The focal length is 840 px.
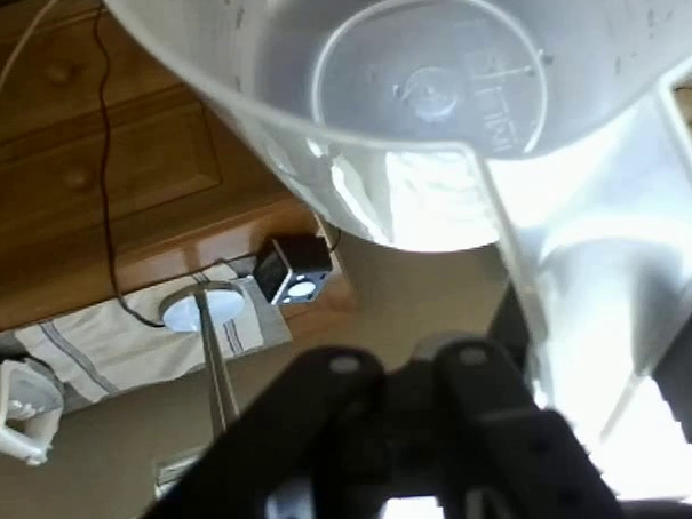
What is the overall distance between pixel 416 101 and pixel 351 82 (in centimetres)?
2.0

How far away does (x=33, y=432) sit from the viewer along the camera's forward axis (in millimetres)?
1495

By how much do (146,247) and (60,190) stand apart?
0.193 metres

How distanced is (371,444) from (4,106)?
153.6 centimetres

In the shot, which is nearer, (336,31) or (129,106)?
(336,31)

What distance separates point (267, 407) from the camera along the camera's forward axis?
113 millimetres

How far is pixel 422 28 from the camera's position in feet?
0.809

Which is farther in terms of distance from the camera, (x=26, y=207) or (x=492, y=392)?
(x=26, y=207)

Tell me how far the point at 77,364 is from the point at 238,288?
1.005 ft

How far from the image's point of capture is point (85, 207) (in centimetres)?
138.9

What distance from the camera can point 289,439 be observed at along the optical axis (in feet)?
0.350

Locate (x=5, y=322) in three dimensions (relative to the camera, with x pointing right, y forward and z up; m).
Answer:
(-0.508, 1.341, -0.093)

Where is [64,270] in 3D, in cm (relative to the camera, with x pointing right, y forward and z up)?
(-42.5, 134.4, -1.4)

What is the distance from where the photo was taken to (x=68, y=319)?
4.506 feet

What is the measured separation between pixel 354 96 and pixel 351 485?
149 mm

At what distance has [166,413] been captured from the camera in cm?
174.8

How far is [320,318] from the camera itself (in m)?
1.639

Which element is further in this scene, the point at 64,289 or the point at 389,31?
the point at 64,289

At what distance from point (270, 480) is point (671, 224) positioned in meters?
0.081

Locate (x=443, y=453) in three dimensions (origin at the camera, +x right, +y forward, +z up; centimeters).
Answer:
(1.4, 12.2, -2.8)

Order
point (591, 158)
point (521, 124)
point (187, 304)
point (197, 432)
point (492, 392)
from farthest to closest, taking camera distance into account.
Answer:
1. point (197, 432)
2. point (187, 304)
3. point (521, 124)
4. point (591, 158)
5. point (492, 392)

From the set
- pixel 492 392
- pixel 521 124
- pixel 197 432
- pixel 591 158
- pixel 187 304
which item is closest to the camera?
pixel 492 392

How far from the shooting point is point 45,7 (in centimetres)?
156.8
